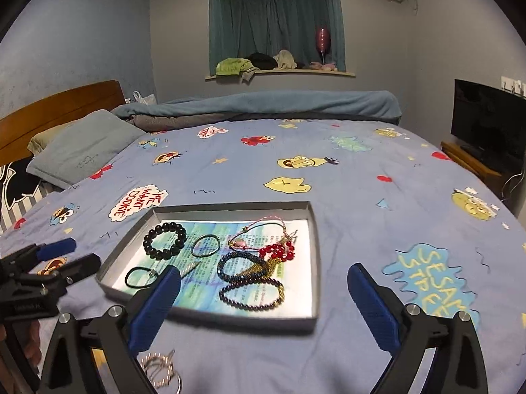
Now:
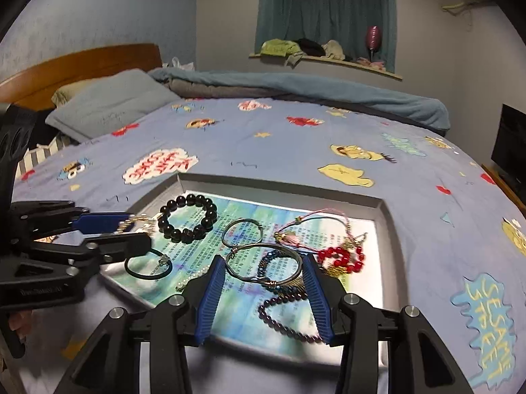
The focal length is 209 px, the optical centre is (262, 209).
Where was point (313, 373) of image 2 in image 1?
[259, 330]
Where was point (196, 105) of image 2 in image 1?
[161, 139]
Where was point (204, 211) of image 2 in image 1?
[176, 234]
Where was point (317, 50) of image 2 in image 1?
[270, 63]
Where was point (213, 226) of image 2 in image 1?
[184, 244]
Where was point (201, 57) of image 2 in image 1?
[160, 86]
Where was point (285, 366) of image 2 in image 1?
[240, 328]
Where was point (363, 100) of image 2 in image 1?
[314, 107]
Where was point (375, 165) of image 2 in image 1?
[316, 170]
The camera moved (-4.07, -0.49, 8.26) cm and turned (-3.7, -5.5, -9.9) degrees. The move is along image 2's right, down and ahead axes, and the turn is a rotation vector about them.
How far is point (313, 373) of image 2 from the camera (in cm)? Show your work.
In image 1: (259, 330)
Lens distortion: too large to triangulate
Depth by eye ≈ 10.9 cm
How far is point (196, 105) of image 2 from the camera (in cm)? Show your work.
In image 1: (161, 139)
Lens distortion: too large to triangulate
Depth by eye ≈ 85.1 cm
